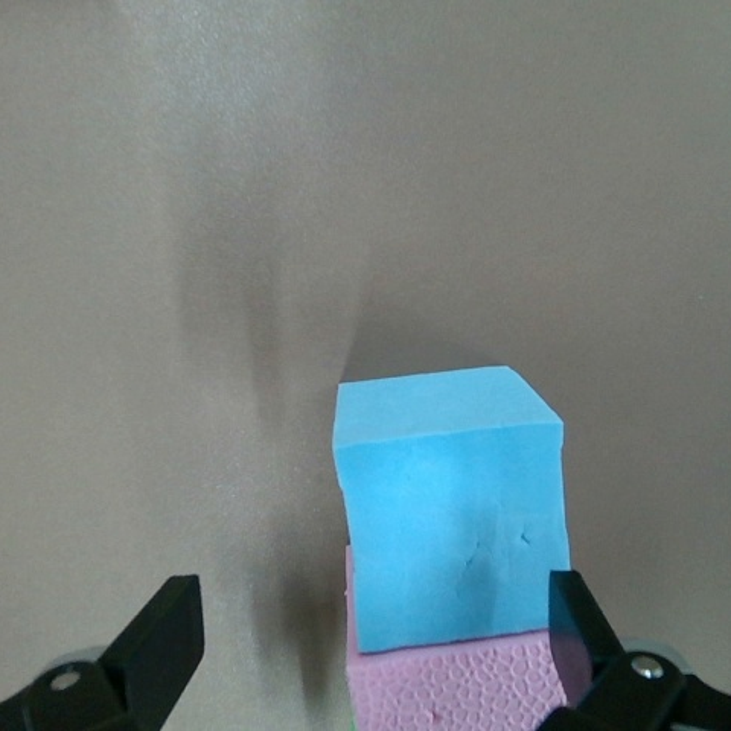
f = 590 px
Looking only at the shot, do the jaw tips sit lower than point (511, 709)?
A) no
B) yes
A
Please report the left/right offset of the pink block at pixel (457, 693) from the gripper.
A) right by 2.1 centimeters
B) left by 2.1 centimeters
A
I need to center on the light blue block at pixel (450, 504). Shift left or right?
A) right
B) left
A
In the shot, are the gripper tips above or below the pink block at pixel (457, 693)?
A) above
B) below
A
